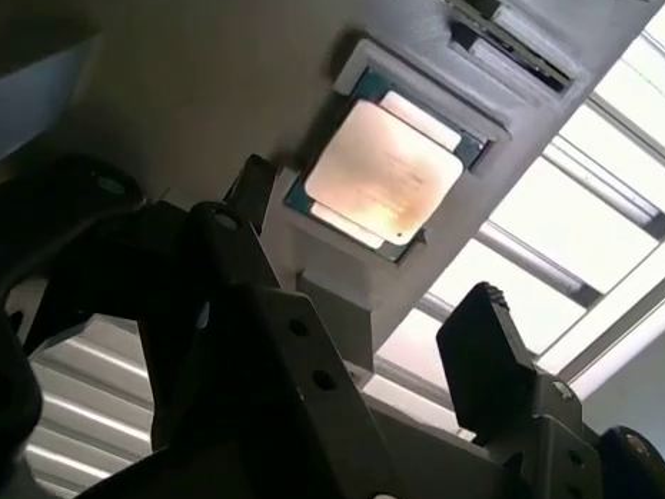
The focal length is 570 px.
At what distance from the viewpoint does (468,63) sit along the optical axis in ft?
0.592

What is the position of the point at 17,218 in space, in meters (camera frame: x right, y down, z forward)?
(-0.046, -0.005, 0.084)

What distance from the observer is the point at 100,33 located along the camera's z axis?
0.585 ft

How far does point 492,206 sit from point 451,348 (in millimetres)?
76

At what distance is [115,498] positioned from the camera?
0.200 feet

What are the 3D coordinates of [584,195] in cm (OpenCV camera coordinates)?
(9.5, -2.0, 21.0)

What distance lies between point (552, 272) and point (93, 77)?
18.4 centimetres

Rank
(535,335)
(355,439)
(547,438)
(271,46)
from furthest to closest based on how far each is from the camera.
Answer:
(535,335) > (271,46) > (547,438) > (355,439)

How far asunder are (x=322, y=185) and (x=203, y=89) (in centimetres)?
4.9

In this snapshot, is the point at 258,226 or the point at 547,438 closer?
the point at 547,438

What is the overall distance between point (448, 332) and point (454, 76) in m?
0.084

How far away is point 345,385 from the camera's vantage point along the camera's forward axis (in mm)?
78

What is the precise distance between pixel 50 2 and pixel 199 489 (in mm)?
164

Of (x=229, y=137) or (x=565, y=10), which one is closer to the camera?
(x=565, y=10)

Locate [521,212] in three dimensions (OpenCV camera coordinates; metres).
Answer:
(0.072, -0.014, 0.214)

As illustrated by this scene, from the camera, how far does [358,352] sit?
0.660ft

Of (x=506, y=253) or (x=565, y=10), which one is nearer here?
(x=565, y=10)

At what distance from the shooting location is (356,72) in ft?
0.568

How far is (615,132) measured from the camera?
198 mm

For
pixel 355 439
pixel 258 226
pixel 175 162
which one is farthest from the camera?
pixel 175 162

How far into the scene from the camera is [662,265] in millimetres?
225

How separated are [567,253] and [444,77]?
0.299ft

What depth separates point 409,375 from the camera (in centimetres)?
25.6
